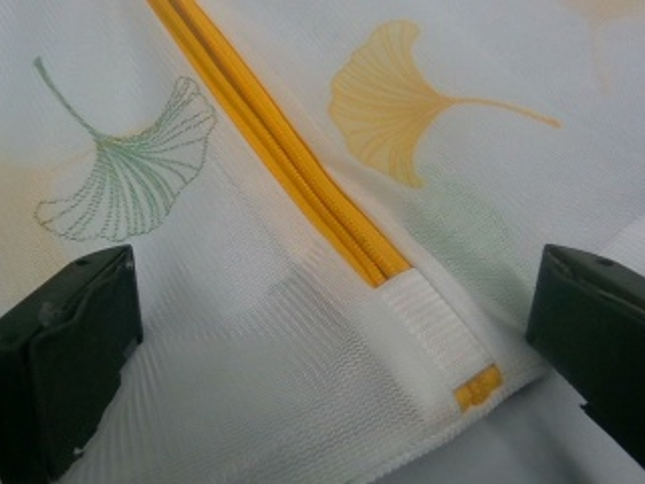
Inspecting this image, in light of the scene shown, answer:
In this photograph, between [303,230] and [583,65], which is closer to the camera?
[303,230]

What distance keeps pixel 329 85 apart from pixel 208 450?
100 mm

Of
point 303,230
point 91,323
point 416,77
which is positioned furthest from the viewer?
point 416,77

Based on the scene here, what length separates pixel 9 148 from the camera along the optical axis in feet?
0.375

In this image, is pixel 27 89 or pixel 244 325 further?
pixel 27 89

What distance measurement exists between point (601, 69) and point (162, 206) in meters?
0.135

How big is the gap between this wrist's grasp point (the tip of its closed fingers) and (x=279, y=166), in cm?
2.9

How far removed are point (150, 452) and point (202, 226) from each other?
0.050 metres

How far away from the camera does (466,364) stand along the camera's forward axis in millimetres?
80

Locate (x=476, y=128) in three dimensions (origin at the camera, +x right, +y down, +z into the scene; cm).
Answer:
(4.3, -3.2, 12.4)

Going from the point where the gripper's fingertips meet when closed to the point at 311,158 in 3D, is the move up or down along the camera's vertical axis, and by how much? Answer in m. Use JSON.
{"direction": "up", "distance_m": 0.029}

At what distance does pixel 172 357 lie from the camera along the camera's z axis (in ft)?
0.267

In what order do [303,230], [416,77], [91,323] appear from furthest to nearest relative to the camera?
[416,77], [303,230], [91,323]

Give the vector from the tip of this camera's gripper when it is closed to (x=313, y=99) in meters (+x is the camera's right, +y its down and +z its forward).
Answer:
(-0.005, -0.047, 0.013)

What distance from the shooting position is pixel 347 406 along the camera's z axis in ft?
0.247

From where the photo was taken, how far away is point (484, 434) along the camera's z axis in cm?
8.8

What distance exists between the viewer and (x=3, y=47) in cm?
13.0

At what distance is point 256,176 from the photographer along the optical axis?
0.112m

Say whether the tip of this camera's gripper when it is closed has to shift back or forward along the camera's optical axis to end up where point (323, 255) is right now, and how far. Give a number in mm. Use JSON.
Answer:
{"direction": "back", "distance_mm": 22}

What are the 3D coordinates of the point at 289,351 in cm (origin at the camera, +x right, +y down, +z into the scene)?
(-0.6, 2.1, 8.2)

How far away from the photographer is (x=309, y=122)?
0.122 metres

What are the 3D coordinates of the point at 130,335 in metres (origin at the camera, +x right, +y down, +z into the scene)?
(-0.036, 0.017, 0.079)

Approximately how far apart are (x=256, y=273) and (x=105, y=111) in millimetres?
71

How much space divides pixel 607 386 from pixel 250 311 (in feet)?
0.201

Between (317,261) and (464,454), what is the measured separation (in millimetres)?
45

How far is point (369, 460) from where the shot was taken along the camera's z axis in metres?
0.072

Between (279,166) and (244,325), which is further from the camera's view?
(279,166)
